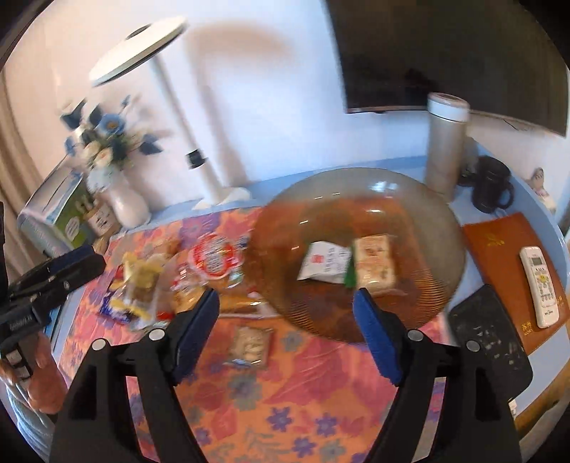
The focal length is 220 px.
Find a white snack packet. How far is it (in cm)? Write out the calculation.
Pixel: (324, 265)
Endpoints: (304, 258), (347, 270)
Apparent size = √((347 - 304)² + (270 - 258)²) = 45 px
Actual size ≈ 6.2 cm
Distance from the camera = focal length · actual size / apparent size = 220 · 6.2 / 45 = 30.3 cm
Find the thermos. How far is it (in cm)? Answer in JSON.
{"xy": [446, 142], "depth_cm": 26.2}
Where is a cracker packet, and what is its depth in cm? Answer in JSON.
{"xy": [249, 343], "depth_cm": 25.6}
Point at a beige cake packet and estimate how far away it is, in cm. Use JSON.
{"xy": [374, 263], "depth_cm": 25.6}
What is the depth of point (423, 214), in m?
0.28
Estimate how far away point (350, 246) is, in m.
0.32
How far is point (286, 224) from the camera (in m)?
0.33
